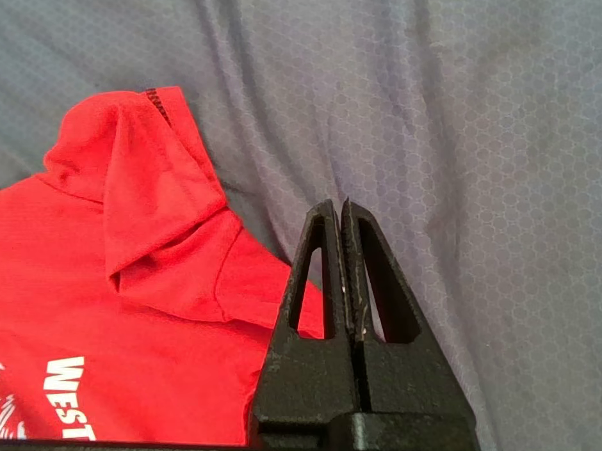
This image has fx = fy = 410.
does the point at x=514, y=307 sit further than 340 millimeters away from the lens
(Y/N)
N

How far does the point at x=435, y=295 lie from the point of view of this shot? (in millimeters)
Roughly 206 millimeters.

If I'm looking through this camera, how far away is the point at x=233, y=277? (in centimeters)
It's 22.5 centimeters away.

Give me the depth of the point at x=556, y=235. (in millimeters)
209 millimeters.

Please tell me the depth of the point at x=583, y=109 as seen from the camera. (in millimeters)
Looks like 214 millimeters.

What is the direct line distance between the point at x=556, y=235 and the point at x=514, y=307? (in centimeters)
Somewhere around 4.3 centimeters.

